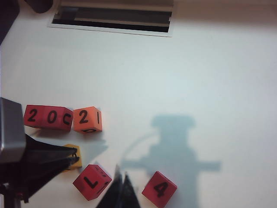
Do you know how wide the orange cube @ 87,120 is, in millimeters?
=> Just about 66 millimeters.
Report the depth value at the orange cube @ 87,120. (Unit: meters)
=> Its depth is about 0.454 meters.
